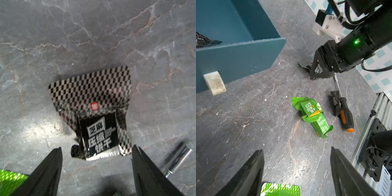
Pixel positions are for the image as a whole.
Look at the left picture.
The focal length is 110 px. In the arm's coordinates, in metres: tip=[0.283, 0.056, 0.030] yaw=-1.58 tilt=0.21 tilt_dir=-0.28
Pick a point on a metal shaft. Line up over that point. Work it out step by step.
Metal shaft: pixel (178, 159)
Spot straight below the gripper: (95, 156)
Error right in the picture ≈ 0.093 m
Error up in the picture ≈ -0.022 m
Picture right, in the arm's axes = (cos(yaw), sin(yaw)) = (cos(-1.58), sin(-1.58)) = (-0.009, -1.000)
Picture up, in the arm's axes = (-sin(yaw), cos(yaw)) = (1.000, -0.009)
Move = error right · picture right + error up · picture up = 0.093 · (-0.009, -1.000) + (-0.022) · (1.000, -0.009) = (-0.023, -0.093) m
Target = tip + move = (0.283, 0.056) + (-0.023, -0.093) = (0.260, -0.037) m
Length of the move = √((-0.023)² + (-0.093)²) = 0.096 m
Lined up to begin with (within 0.02 m)? 0.096 ≥ 0.02, so no
